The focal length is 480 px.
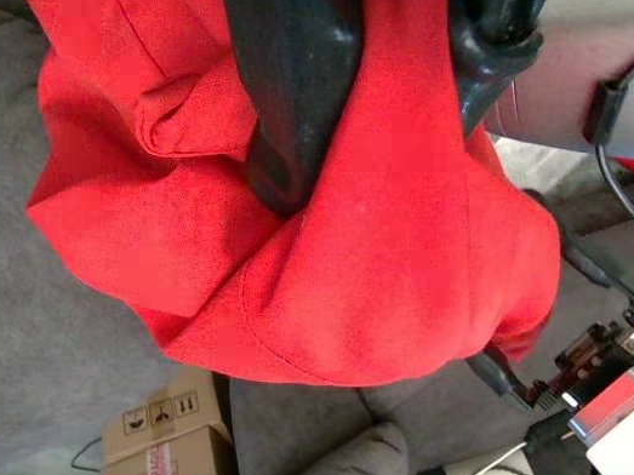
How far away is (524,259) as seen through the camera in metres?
0.094

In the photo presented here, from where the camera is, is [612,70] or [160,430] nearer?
[612,70]

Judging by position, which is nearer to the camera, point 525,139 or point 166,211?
point 166,211

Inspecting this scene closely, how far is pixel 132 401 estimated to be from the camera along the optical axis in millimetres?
313

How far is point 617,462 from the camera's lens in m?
0.186

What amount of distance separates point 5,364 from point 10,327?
0.023m

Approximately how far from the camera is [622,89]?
0.741 ft

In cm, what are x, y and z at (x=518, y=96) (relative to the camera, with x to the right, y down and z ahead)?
(12.2, -8.6, 28.4)

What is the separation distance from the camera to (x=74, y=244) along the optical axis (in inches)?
4.24

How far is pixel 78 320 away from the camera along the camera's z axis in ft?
0.837

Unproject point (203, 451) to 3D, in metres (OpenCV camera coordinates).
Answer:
(-0.222, 0.419, 0.953)

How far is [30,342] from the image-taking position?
9.79 inches

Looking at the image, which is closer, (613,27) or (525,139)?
(613,27)

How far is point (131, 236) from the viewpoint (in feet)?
0.337

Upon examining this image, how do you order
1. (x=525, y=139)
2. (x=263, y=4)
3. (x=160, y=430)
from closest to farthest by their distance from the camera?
1. (x=263, y=4)
2. (x=525, y=139)
3. (x=160, y=430)

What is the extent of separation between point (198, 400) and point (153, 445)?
0.117 meters

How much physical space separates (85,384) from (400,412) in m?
0.635

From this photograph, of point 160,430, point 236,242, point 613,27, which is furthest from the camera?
point 160,430

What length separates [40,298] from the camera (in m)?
0.242

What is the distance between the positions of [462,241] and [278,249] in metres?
0.029

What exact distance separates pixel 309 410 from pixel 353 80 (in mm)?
836

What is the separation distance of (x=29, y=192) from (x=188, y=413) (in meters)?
0.879

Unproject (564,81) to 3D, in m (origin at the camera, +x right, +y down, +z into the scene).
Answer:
(0.135, -0.085, 0.254)
